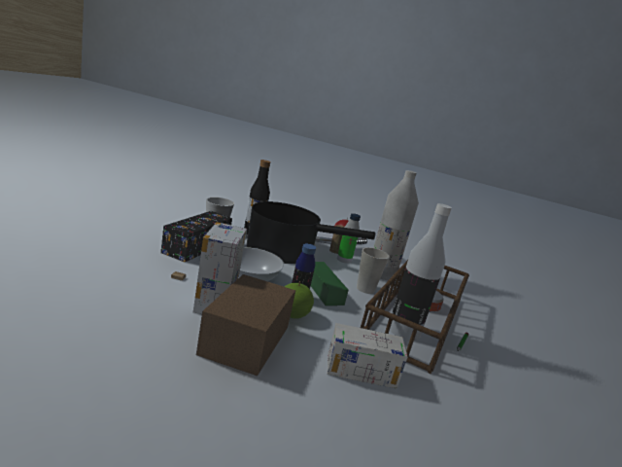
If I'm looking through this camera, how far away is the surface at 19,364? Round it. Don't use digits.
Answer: Sixty-four centimetres
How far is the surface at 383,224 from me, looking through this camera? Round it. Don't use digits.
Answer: One hundred eighteen centimetres
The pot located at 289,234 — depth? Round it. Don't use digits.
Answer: One hundred fifteen centimetres
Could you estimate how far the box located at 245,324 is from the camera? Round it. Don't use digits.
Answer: Seventy centimetres
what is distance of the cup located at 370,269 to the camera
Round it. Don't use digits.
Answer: One hundred eight centimetres
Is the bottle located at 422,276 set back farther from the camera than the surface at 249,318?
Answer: Yes
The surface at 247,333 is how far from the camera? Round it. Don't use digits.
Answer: Seventy centimetres
